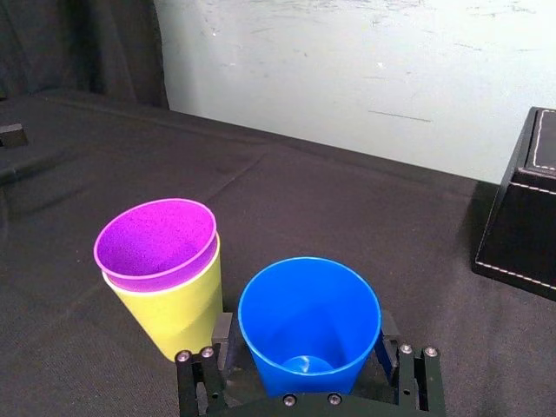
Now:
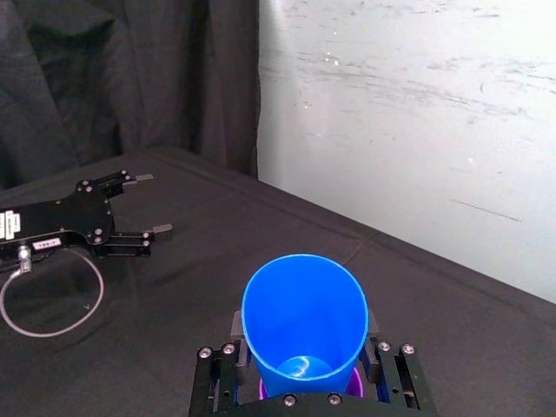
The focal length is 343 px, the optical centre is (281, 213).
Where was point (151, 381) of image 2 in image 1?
[18, 300]
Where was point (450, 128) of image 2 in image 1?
[357, 32]
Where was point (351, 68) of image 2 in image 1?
out of view
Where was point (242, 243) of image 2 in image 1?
[139, 163]
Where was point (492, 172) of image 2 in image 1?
[401, 74]
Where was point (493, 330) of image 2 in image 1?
[395, 202]
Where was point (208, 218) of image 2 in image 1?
[102, 146]
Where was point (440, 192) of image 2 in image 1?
[357, 105]
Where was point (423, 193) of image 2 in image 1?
[341, 109]
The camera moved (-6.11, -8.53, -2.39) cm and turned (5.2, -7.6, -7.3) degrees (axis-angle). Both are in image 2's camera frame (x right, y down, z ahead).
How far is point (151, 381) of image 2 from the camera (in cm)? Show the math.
In image 1: (18, 300)
Lens distortion: small
Without the rotation = (18, 300) rotated by (-5.2, 7.6, 7.3) degrees = (69, 295)
Parallax in y = 295 - 381 = -86 px
Pixels from centre = 295 - 213 = 82 px
Depth = (focal length * move down - pixels from centre * move ahead) / parallax = (343 * (-8.53) - 82 * (-2.39)) / (-86) = (-2925.79 - (-195.98)) / (-86) = -2729.81 / (-86) = 31.7 cm
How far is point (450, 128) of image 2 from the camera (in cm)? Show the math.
In image 1: (357, 32)
Lens distortion: small
Without the rotation = (357, 32) rotated by (-5.2, 7.6, 7.3) degrees = (423, 77)
Parallax in y = 77 - 128 = -51 px
Pixels from centre = 77 - 213 = -136 px
Depth = (focal length * move down - pixels from centre * move ahead) / parallax = (343 * (-8.53) - (-136) * (-2.39)) / (-51) = (-2925.79 - 325.04) / (-51) = -3250.83 / (-51) = 63.7 cm
